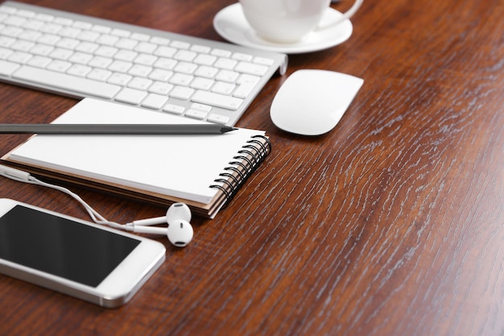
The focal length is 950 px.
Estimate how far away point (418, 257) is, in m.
0.599
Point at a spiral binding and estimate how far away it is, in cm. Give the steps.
Location: (242, 166)
Opposite edges: (222, 206), (266, 137)
Size in pixels = √((266 - 222)² + (206 - 137)²) = 82 px
True size ≈ 5.6 cm
Distance = focal length × true size / size in pixels = 950 × 5.6 / 82 = 64.9 cm
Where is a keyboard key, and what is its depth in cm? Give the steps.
Location: (67, 81)
Opposite edges: (16, 71), (117, 92)
Size in pixels = √((117 - 16)² + (92 - 71)²) = 103 px
True size ≈ 8.2 cm
Distance = focal length × true size / size in pixels = 950 × 8.2 / 103 = 75.6 cm
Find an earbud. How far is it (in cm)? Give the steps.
Location: (174, 223)
Opposite edges: (127, 226), (190, 225)
Size in pixels = √((190 - 127)² + (226 - 225)²) = 63 px
True size ≈ 4.0 cm
Distance = focal length × true size / size in pixels = 950 × 4.0 / 63 = 60.3 cm
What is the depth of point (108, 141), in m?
0.668
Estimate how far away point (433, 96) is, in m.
0.775
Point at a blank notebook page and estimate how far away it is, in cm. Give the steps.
Location: (138, 151)
Opposite edges: (14, 149), (263, 134)
Size in pixels = √((263 - 14)² + (149 - 134)²) = 249 px
True size ≈ 17.2 cm
Distance = focal length × true size / size in pixels = 950 × 17.2 / 249 = 65.6 cm
